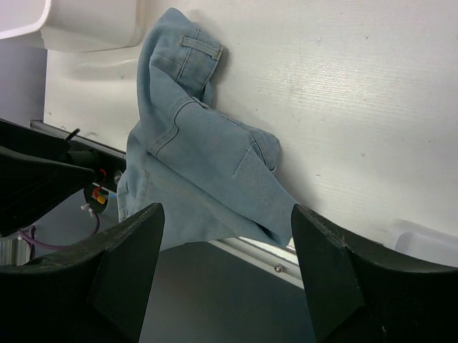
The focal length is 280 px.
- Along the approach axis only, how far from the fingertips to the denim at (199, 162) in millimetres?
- 159mm
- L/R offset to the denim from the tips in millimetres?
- 33mm to the left
